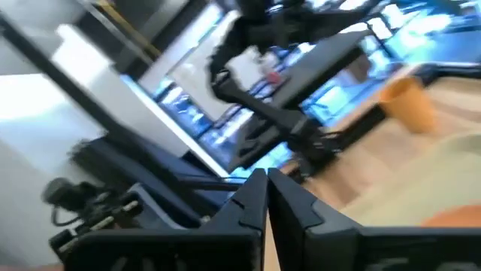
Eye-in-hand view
<question>How long is the cup located at (404, 102), as best you can tell (inches)?</question>
<answer>4.9 inches</answer>
<question>From where this photo was taken, how far away is the cup located at (404, 102) (inches)?</question>
<answer>19.4 inches</answer>
